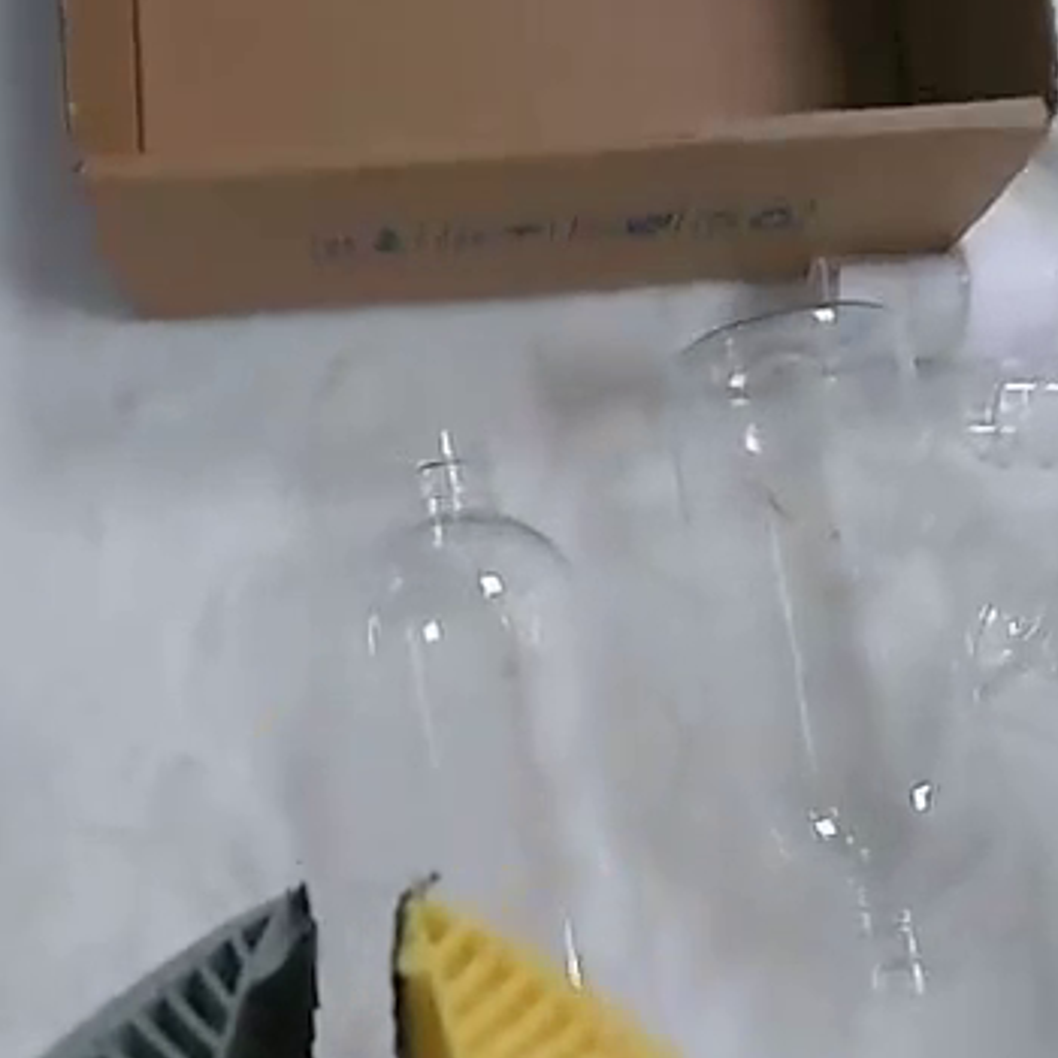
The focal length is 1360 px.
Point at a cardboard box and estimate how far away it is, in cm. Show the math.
Location: (557, 219)
Opposite edges: (71, 131), (1047, 131)
Size in the image = 1047 − 71 = 976 px
Physical size ≈ 16.3 cm
Distance = focal length × physical size / size in the image = 1360 × 16.3 / 976 = 22.7 cm
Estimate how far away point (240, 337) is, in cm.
27.0
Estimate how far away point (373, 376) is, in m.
0.269
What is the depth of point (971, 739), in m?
0.257
